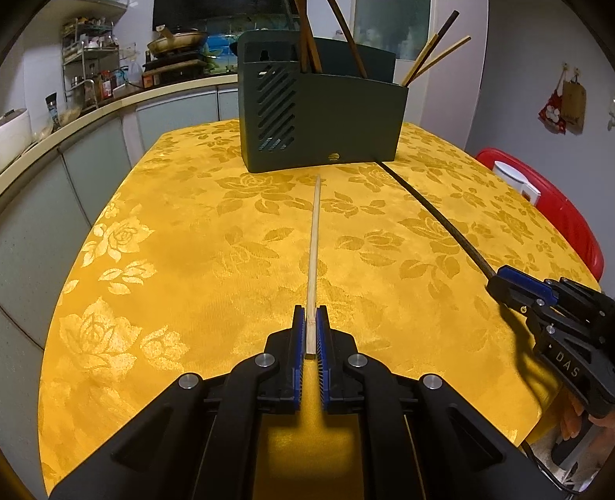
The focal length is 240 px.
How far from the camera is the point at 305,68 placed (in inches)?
7.75

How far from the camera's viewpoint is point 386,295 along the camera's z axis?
0.146m

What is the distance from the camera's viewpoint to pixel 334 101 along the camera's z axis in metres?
0.234

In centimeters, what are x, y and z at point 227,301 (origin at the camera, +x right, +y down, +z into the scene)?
(-4.8, 3.0, 13.7)

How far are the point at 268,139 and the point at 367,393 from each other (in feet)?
0.828

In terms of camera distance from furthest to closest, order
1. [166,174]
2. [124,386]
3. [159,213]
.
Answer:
[166,174] → [159,213] → [124,386]

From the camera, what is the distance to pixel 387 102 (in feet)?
0.824

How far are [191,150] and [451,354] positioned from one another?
0.406 meters

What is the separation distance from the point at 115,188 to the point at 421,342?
1.073m

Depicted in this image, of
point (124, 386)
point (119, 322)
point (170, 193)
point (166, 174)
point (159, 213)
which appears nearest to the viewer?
point (124, 386)

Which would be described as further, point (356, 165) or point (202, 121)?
point (202, 121)

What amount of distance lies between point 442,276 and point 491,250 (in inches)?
3.43

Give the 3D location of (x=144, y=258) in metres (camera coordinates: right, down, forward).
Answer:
(-0.126, 0.006, 0.157)

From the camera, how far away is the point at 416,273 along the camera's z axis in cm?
16.1

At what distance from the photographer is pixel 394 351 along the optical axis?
11.8cm

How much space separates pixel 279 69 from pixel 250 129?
2.85 inches

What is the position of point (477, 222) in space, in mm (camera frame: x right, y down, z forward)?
(191, -32, 222)

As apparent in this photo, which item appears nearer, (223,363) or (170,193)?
(223,363)

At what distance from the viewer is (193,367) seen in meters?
0.104

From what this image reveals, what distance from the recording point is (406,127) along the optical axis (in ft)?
1.752

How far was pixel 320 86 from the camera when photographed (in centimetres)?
21.6

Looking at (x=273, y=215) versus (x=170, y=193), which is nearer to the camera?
(x=273, y=215)

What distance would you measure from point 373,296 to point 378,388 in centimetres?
8.4
